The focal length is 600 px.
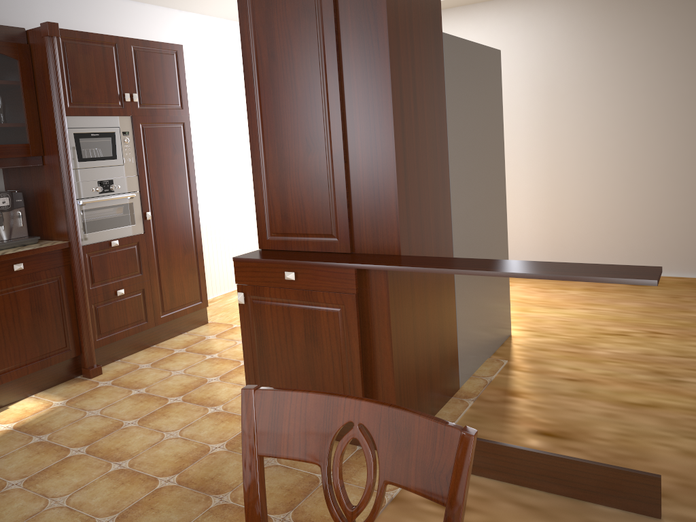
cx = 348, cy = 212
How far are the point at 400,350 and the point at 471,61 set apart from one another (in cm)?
159

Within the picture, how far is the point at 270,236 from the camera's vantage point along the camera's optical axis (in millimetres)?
2770

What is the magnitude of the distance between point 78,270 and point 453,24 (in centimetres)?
394

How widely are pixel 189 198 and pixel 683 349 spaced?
3.27m

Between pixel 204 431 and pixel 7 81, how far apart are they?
2.18 meters

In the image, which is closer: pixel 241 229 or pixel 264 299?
pixel 264 299

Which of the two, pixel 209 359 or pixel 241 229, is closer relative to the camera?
pixel 209 359

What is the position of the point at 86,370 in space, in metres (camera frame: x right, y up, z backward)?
(-1.53, -0.92, -3.52)

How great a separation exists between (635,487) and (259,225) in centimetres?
179

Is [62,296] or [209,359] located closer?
[62,296]

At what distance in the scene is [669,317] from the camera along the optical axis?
3.91 metres

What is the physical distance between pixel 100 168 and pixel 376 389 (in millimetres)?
2264

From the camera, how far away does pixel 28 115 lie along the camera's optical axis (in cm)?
339

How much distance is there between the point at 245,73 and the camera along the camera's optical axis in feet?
8.88

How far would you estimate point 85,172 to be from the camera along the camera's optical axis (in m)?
3.59

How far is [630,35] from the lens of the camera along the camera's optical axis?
488 cm

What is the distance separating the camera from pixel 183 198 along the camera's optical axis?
4.24 meters

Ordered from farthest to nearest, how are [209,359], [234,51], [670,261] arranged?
[234,51] → [670,261] → [209,359]

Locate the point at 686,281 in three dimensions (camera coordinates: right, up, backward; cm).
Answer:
(269, -54, -476)

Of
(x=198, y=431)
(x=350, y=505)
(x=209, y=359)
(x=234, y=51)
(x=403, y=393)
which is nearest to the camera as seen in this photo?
(x=350, y=505)

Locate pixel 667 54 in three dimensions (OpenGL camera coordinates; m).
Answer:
(2.54, 1.26, -4.77)

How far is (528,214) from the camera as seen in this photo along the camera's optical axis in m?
5.51

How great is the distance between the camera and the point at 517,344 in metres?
3.62
